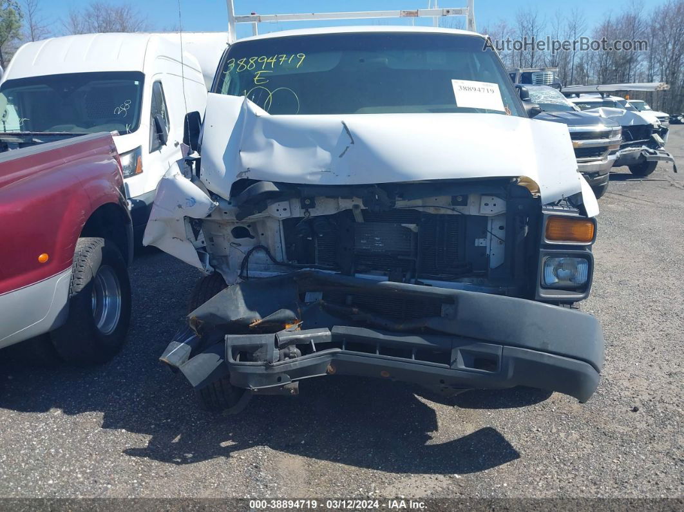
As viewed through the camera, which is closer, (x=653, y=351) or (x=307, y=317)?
(x=307, y=317)

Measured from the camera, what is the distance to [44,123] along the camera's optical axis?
6.61 m

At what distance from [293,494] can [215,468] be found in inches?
17.6

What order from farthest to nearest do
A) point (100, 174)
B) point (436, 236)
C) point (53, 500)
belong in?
1. point (100, 174)
2. point (436, 236)
3. point (53, 500)

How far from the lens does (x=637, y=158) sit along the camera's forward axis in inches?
453

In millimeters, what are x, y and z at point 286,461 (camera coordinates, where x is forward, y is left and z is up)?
(2965, 282, -1038)

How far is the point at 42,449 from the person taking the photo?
3041mm

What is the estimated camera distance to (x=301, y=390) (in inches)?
144

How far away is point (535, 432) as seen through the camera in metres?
3.22

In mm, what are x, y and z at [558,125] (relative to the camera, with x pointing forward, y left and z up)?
(3410, -1260, 760)

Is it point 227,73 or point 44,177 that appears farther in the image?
point 227,73

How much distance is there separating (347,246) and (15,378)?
2.40 m

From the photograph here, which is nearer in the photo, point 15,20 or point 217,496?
point 217,496

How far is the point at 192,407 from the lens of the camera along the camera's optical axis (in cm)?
346

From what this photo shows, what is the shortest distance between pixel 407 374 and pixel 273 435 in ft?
3.00

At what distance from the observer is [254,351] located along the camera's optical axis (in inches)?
110

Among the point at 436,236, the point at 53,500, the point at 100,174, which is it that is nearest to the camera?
the point at 53,500

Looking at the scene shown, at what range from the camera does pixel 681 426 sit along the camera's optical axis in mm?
3225

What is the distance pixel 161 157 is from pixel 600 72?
146 ft

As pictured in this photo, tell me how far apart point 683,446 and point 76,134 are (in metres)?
5.70

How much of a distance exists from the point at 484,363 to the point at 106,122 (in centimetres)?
536

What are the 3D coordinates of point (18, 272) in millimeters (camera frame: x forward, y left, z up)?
(3104, 1712, -85)

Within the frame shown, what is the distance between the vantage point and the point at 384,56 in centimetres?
420
